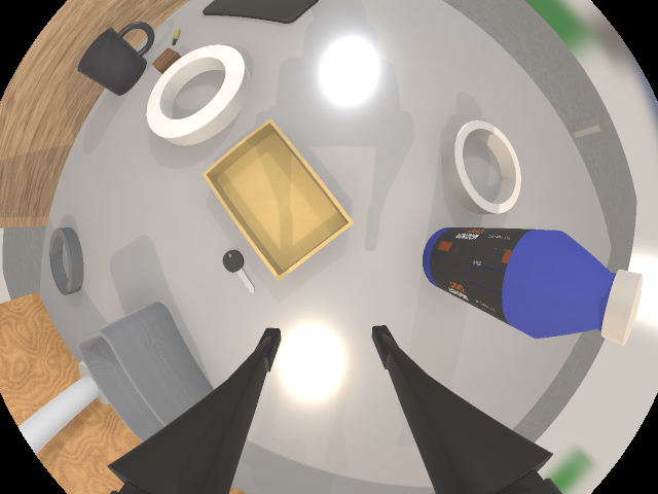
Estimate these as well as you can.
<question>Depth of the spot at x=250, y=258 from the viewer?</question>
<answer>About 7.4 inches</answer>
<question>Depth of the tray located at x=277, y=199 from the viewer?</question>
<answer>About 7.1 inches</answer>
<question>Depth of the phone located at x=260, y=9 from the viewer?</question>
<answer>About 6.0 inches</answer>
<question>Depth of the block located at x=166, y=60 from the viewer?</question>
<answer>About 5.4 inches</answer>
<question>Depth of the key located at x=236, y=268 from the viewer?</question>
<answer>About 7.2 inches</answer>
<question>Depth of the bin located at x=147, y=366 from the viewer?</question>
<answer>About 5.0 inches</answer>
